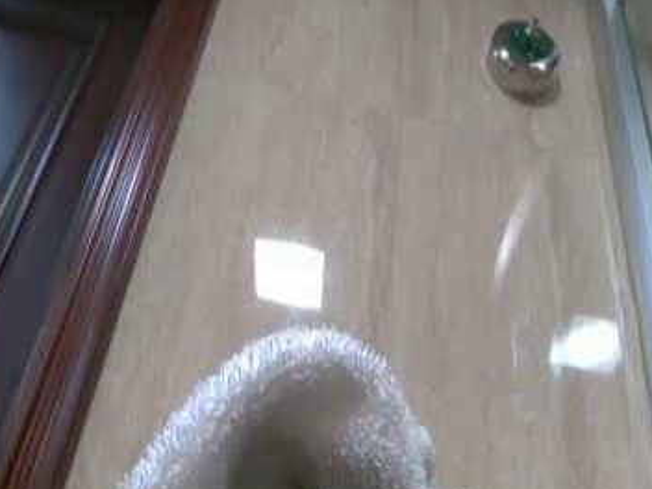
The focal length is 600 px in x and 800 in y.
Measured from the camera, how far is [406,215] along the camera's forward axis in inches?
26.38

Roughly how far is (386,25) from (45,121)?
1.562ft

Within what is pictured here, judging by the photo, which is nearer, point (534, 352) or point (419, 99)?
point (534, 352)

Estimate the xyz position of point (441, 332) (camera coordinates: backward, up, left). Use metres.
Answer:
(-0.590, -0.065, -0.115)

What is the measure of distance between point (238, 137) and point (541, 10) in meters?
0.484

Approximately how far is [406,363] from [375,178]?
0.192 metres

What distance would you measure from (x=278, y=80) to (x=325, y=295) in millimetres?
259

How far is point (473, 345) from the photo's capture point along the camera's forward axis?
0.586 metres

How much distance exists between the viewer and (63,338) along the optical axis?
542 mm

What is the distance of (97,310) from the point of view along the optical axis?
1.846 feet

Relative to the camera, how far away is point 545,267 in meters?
0.649

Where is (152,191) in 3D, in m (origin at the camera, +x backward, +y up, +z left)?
(-0.647, 0.041, 0.182)

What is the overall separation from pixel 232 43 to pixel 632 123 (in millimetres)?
507

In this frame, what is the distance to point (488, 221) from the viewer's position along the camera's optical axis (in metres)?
0.678

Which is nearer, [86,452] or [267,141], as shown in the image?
[86,452]

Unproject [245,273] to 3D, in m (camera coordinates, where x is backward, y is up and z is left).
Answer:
(-0.610, -0.022, 0.080)

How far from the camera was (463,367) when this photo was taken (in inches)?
22.51

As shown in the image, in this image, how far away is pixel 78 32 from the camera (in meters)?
0.938

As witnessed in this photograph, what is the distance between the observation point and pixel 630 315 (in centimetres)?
62.2

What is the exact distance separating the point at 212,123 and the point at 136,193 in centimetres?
12.1

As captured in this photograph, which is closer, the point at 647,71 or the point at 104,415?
the point at 104,415
